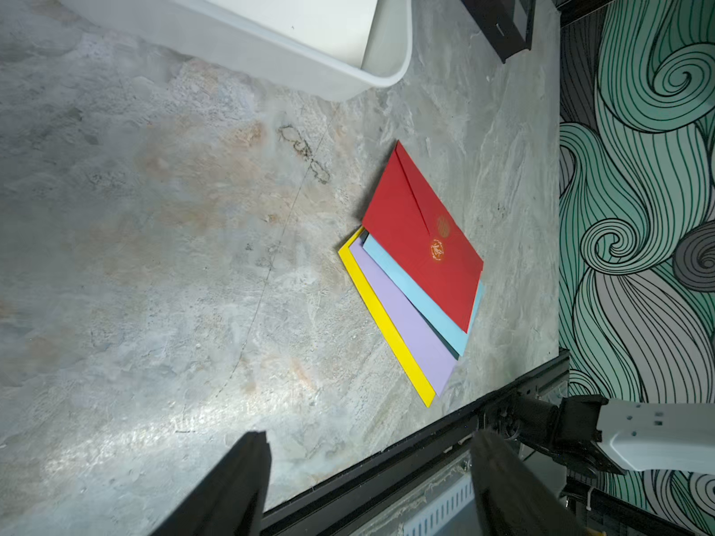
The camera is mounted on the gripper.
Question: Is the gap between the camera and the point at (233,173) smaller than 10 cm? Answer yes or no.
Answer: no

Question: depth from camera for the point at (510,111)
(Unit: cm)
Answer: 50.1

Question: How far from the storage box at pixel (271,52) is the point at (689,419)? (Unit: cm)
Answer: 49.5

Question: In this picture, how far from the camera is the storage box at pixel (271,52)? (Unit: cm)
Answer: 19.3

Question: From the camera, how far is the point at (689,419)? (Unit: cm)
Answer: 29.5

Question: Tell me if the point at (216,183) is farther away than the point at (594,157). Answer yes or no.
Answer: no

